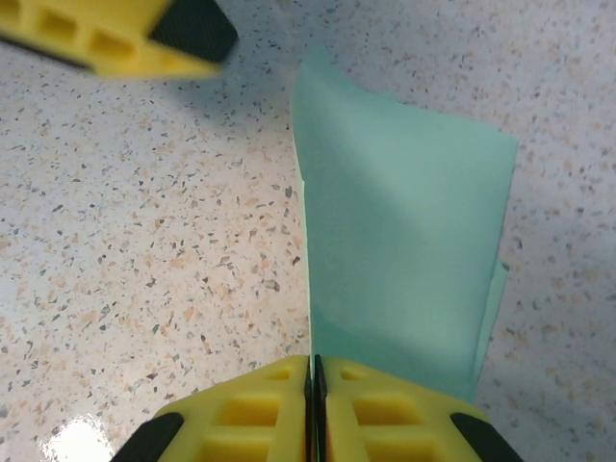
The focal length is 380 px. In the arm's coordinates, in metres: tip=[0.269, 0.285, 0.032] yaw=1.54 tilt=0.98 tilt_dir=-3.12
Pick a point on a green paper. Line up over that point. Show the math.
Green paper: at (407, 182)
Spot straight below the gripper: (321, 388)
Offset right in the picture ≈ 0.034 m
Offset up in the picture ≈ 0.072 m
Picture right, in the arm's axes = (cos(yaw), sin(yaw)) = (cos(1.54), sin(1.54)) = (0.031, 1.000)
Picture up, in the arm's axes = (-sin(yaw), cos(yaw)) = (-1.000, 0.031)
Move = offset right * picture right + offset up * picture up = 0.034 * (0.031, 1.000) + 0.072 * (-1.000, 0.031) = (-0.071, 0.036) m
New position = tip + move = (0.269, 0.285) + (-0.071, 0.036) = (0.198, 0.321) m
Length of the move = sqrt((-0.071)^2 + 0.036^2) = 0.080 m
Lined up already (within 0.02 m)? 0.080 >= 0.02, so no
